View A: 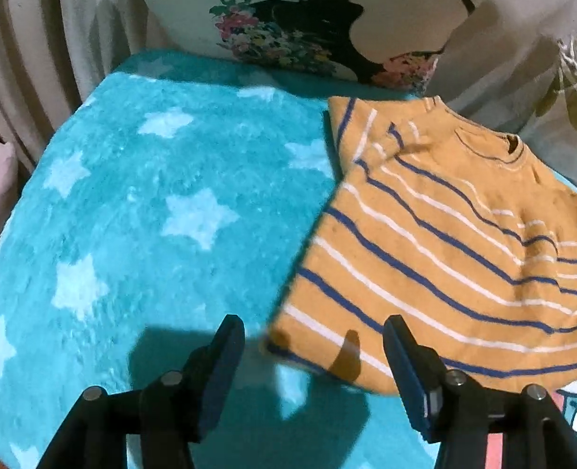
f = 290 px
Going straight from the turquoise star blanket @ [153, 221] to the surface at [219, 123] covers 11.0 centimetres.
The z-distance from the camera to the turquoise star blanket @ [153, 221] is 19.8 centimetres.
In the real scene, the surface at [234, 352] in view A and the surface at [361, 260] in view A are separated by 9.5 centimetres, point to point.
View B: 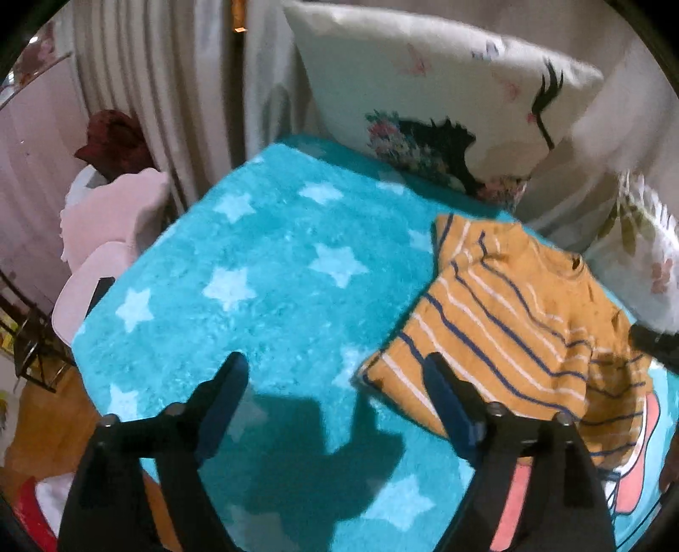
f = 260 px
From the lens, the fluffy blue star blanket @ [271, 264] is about 25.3 centimetres away.
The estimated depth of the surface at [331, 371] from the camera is 19.9 centimetres.
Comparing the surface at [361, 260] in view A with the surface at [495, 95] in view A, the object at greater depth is the surface at [495, 95] in view A.
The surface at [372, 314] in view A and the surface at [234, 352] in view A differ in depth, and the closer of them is the surface at [234, 352] in view A.
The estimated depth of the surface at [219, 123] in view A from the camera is 24.7 centimetres.
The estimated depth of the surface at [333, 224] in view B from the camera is 28.6 centimetres.
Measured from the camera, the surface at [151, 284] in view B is 22.9 centimetres away.
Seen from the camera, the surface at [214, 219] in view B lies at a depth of 27.7 centimetres.
